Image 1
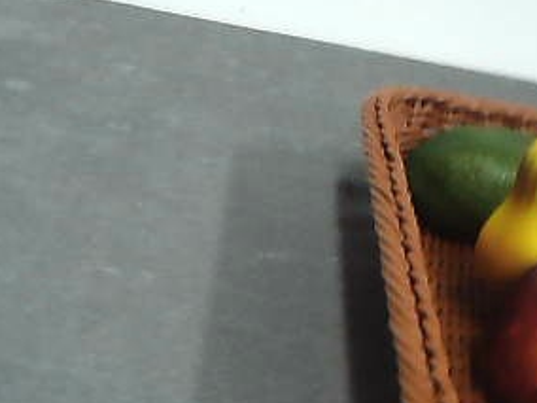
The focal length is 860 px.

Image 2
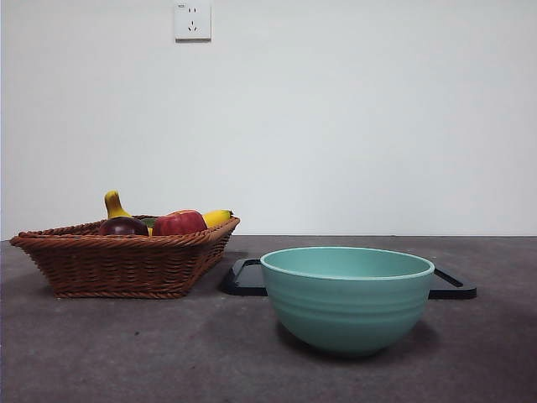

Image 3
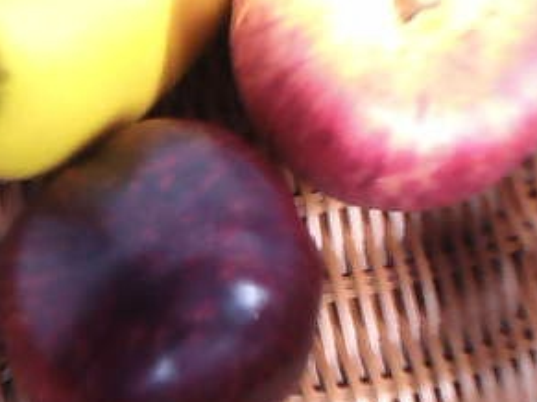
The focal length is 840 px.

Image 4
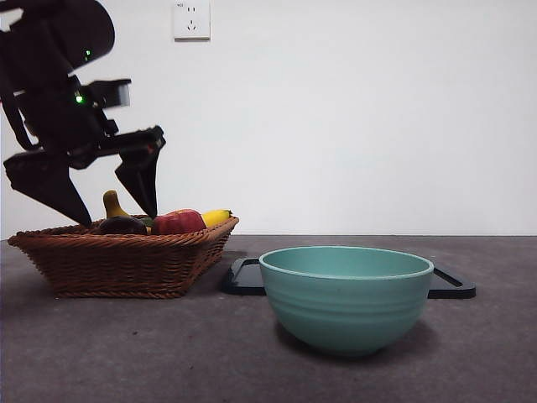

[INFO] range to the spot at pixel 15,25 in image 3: 14 cm
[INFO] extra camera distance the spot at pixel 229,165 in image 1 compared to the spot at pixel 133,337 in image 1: 16 cm
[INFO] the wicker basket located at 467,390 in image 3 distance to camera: 20 cm
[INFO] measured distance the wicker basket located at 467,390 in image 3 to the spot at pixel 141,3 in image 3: 11 cm
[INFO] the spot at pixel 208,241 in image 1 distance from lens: 41 cm
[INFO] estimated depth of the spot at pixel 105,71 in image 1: 58 cm
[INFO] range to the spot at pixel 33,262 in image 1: 37 cm
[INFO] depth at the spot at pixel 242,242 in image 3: 14 cm
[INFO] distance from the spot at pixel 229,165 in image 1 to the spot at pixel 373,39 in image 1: 29 cm
